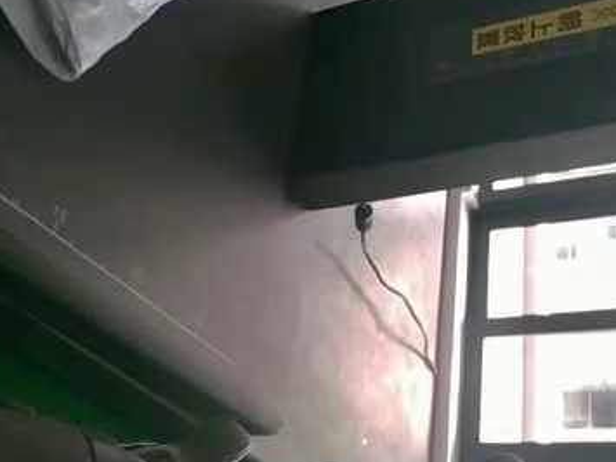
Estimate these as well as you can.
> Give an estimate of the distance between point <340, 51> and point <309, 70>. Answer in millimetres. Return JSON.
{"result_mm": 24}
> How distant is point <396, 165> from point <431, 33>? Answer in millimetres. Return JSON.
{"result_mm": 91}
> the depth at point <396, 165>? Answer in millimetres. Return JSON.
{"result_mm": 440}
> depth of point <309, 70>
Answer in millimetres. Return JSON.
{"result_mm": 511}
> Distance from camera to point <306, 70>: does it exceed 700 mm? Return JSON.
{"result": false}
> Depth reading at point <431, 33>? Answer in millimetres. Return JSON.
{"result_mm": 468}
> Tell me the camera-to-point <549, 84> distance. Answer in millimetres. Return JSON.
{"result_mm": 407}
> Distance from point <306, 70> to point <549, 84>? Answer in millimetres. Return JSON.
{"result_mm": 172}
